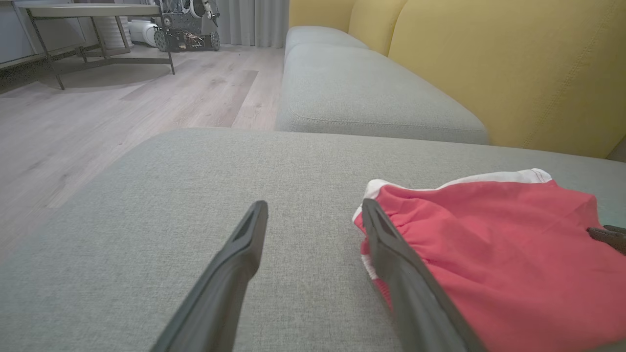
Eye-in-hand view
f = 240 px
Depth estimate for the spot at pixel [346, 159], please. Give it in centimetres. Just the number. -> 33.3
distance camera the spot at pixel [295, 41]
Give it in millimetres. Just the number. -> 1620
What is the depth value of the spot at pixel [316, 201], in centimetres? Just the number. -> 25.4
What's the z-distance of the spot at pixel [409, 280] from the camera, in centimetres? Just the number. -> 6.9
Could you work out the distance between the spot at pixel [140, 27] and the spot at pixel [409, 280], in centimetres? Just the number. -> 371.8
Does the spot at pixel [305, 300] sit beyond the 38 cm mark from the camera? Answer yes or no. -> No
